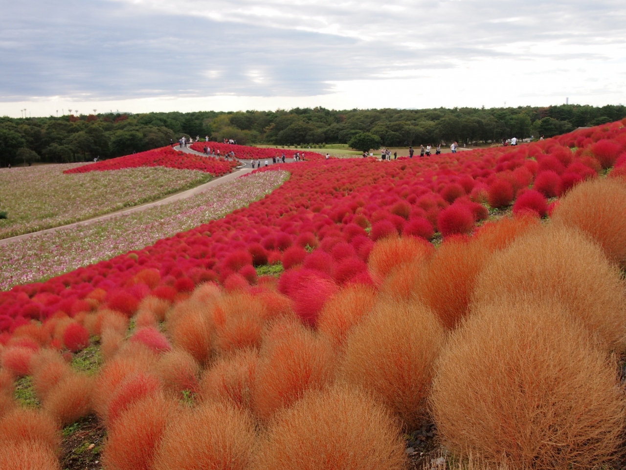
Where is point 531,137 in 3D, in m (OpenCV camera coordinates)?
(37.58, -16.84, 71.44)

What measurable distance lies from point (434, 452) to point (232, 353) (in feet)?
10.5

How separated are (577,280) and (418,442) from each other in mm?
2073

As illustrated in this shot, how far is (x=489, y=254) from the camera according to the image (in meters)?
5.19

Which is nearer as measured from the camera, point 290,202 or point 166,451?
point 166,451

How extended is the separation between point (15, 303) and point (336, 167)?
23088mm

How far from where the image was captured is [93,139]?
250 ft

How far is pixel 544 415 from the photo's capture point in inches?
102

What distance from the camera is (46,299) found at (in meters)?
13.4

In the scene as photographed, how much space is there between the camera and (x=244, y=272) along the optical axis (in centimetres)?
1075

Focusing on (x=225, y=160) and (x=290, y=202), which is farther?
(x=225, y=160)

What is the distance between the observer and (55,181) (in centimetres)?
4231

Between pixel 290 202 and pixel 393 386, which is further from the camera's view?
pixel 290 202

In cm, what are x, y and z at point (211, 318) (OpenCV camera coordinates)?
(-168, 139, 689)

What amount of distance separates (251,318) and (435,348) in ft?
10.3

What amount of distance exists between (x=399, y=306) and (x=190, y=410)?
8.20 feet

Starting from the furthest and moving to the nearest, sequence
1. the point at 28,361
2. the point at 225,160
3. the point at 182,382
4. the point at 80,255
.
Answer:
the point at 225,160
the point at 80,255
the point at 28,361
the point at 182,382

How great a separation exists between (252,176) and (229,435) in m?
33.9

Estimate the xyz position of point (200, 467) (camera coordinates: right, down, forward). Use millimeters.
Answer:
(-896, 1856, 3320)

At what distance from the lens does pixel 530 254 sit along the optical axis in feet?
14.1

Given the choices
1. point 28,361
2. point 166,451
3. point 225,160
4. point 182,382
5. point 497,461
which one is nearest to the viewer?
point 497,461

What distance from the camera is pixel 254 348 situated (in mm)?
5672

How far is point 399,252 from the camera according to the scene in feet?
22.5
